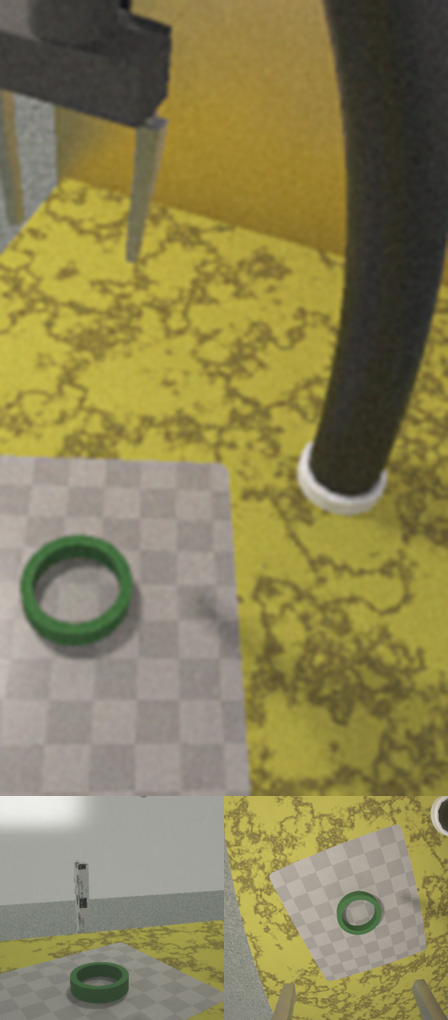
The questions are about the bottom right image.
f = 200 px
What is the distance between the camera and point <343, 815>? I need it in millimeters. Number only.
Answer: 359
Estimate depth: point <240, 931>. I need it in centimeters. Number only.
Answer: 153.5
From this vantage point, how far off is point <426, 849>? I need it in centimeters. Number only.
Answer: 39.1
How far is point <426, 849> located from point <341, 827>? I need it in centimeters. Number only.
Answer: 18.6
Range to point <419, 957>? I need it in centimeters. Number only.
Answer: 52.4
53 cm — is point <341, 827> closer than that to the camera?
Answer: yes
